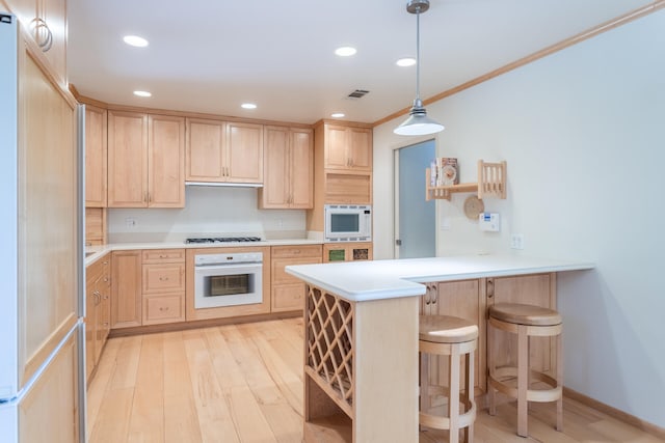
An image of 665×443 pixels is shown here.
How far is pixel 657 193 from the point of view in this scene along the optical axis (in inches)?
84.0

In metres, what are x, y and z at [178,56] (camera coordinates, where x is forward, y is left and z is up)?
(2.87, 1.13, 1.20)

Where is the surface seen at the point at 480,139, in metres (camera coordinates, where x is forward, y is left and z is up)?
(3.25, -1.23, 0.68)

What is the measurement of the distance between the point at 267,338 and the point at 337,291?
245 centimetres

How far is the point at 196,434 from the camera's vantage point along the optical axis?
2193 millimetres

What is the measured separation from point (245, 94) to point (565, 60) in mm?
2656

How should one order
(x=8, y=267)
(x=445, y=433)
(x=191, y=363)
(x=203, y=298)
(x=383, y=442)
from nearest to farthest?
1. (x=8, y=267)
2. (x=383, y=442)
3. (x=445, y=433)
4. (x=191, y=363)
5. (x=203, y=298)

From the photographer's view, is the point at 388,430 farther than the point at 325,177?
No

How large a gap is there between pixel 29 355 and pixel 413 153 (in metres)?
4.31

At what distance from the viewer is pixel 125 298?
393cm

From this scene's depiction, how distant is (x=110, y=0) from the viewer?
6.94ft

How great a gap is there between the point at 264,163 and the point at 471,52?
108 inches

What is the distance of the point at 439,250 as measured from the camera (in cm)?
372

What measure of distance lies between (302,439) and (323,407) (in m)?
0.19

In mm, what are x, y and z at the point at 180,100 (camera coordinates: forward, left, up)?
(3951, 1530, 1222)

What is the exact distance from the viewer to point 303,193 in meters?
5.00

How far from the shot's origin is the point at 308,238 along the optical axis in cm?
523

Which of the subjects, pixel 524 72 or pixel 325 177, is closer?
pixel 524 72

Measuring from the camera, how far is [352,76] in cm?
326

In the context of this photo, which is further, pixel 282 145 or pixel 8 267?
pixel 282 145

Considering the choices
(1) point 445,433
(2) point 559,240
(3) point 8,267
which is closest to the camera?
(3) point 8,267

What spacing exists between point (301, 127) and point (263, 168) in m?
0.75

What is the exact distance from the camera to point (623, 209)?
2281 mm
